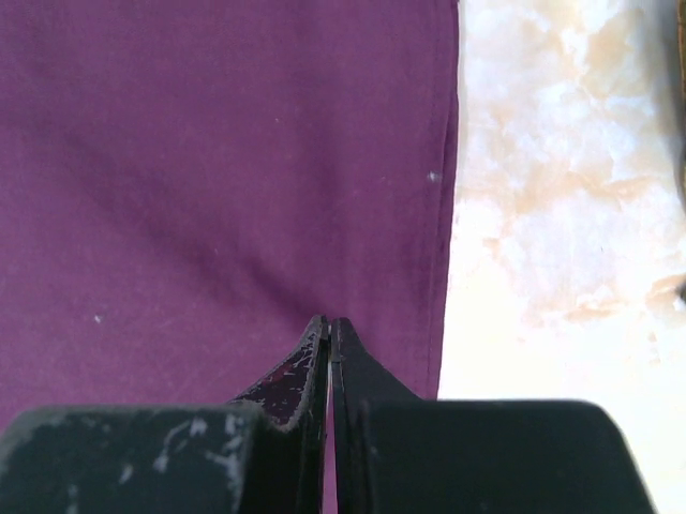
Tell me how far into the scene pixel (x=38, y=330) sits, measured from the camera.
0.182m or so.
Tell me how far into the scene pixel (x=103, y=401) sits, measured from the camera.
0.192m or so.
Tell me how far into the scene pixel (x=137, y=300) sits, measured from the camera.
0.178m or so.
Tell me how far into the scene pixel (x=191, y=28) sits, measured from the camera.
0.149m or so.
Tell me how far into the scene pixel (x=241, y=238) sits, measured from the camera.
0.170m or so.
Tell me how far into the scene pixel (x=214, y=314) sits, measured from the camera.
0.179m or so.
